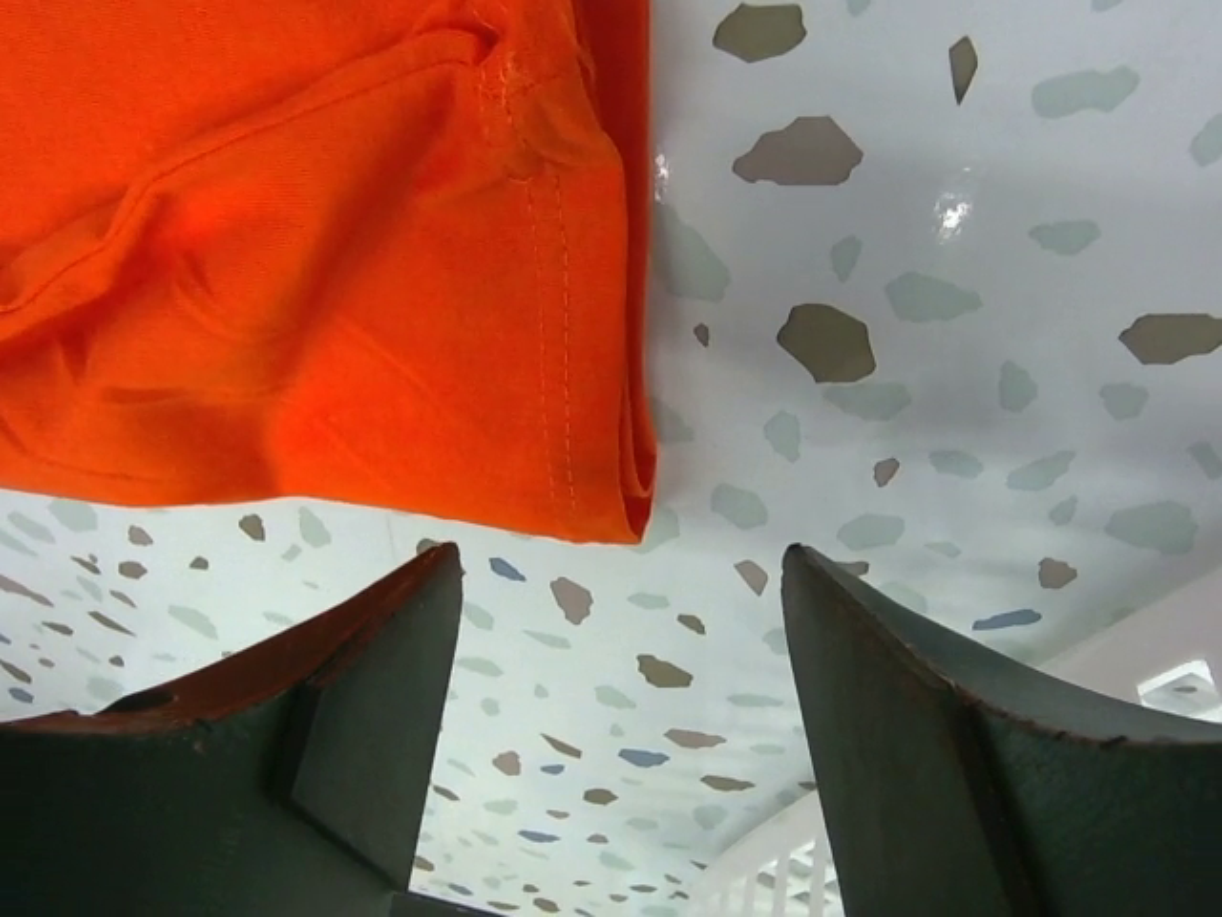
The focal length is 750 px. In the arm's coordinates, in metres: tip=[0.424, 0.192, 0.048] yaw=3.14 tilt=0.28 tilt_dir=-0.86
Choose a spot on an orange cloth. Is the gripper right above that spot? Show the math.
Orange cloth: at (325, 239)
Spot straight below the gripper: (641, 481)
Gap right in the picture ≈ -0.060 m
Gap up in the picture ≈ 0.054 m
Picture right, in the arm's axes = (cos(yaw), sin(yaw)) = (cos(3.14), sin(3.14)) = (-1.000, 0.002)
Picture up, in the arm's axes = (-sin(yaw), cos(yaw)) = (-0.002, -1.000)
Move = gap right × picture right + gap up × picture up = -0.060 × (-1.000, 0.002) + 0.054 × (-0.002, -1.000) = (0.060, -0.054) m
Goal = tip + move = (0.424, 0.192) + (0.060, -0.054) = (0.484, 0.138) m
Distance to move = √(0.060² + (-0.054)²) = 0.081 m
Lined up (within 0.02 m)? 0.081 ≥ 0.02, so no
